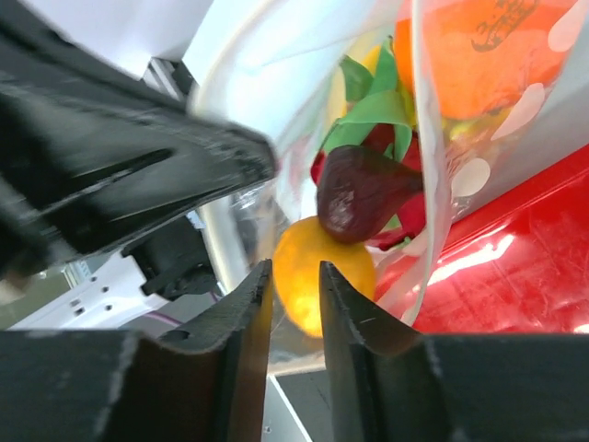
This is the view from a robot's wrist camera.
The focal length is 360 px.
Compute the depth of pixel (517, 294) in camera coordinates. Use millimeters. It's roughly 305 millimeters from the lens.
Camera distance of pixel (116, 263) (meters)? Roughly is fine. About 0.36 meters from the camera.
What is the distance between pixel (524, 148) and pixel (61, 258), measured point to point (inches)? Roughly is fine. ~13 inches
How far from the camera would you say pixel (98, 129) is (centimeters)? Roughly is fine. It's roughly 12 centimeters from the lens.
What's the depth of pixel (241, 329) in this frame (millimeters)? Somewhere near 78 millimeters.
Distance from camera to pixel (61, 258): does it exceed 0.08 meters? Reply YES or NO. YES
